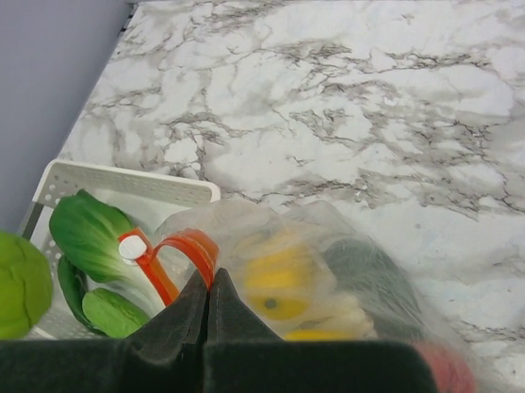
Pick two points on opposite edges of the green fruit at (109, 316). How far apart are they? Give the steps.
Real size ~ 4.3 cm
Edges: (101, 329), (123, 297)
Size in pixels = sqrt((123 - 101)**2 + (329 - 297)**2) = 39 px
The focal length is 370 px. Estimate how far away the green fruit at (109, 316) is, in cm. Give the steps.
Distance from the camera = focal length * real size / size in pixels = 370 * 4.3 / 39 = 40.8 cm
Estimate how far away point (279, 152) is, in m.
0.439
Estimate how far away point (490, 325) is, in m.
0.296
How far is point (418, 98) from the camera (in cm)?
38.0
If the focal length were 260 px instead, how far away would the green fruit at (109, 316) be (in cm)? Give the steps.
Distance from the camera = focal length * real size / size in pixels = 260 * 4.3 / 39 = 28.7 cm
